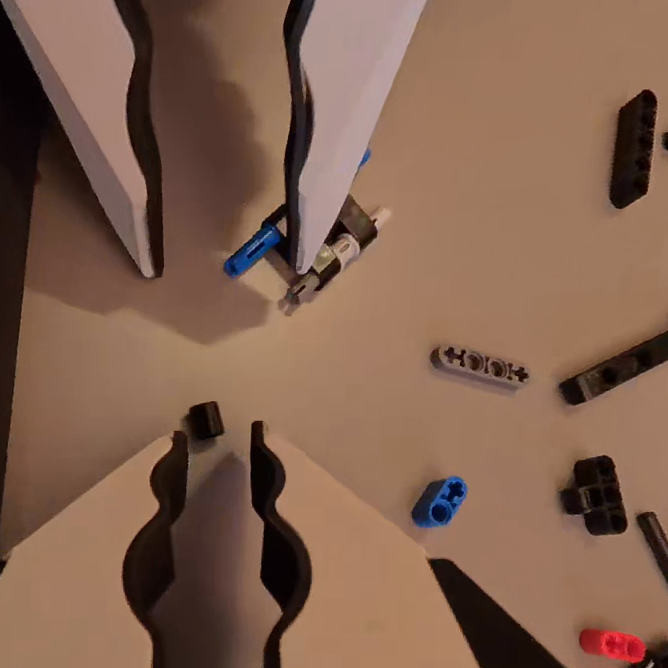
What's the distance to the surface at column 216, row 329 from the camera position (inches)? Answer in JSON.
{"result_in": 6.5}
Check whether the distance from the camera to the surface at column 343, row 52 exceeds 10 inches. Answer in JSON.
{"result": false}
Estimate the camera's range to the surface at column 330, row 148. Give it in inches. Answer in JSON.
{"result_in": 5.6}
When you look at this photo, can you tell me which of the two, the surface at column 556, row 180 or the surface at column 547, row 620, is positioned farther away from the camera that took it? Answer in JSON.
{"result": "surface at column 556, row 180"}
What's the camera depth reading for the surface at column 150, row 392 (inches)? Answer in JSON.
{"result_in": 6.0}
